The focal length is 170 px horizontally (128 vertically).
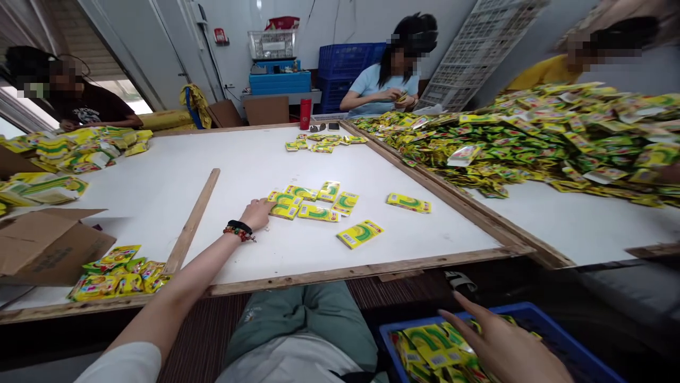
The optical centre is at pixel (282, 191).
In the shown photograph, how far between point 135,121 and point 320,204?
1.543 meters

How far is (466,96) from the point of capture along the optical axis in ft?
7.818

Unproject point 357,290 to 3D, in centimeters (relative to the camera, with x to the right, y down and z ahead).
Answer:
(39.8, 69.8, 88.4)

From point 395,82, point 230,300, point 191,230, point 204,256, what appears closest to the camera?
point 204,256

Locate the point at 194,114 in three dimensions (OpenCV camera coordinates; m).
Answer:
(-1.006, -1.153, 1.884)

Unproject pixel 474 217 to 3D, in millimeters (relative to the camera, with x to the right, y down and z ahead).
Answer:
(550, 101, 476)

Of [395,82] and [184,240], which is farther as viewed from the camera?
[395,82]

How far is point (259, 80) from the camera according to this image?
6.268 feet

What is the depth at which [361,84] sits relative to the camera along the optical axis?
1096 mm

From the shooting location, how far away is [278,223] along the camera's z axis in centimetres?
48.0

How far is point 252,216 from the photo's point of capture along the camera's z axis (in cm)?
41.9

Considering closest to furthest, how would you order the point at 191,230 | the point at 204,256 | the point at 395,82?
1. the point at 204,256
2. the point at 191,230
3. the point at 395,82

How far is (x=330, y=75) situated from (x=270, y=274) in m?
2.684

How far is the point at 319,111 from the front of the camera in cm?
248.1

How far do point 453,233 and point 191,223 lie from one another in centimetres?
73.0

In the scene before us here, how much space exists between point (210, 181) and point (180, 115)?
179.7 centimetres

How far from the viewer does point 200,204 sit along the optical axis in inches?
21.47

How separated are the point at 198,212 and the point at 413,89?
5.591ft

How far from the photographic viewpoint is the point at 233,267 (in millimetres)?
385

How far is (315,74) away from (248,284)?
3.401m

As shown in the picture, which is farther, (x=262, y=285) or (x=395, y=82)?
(x=395, y=82)

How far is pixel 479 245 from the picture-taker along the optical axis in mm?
426
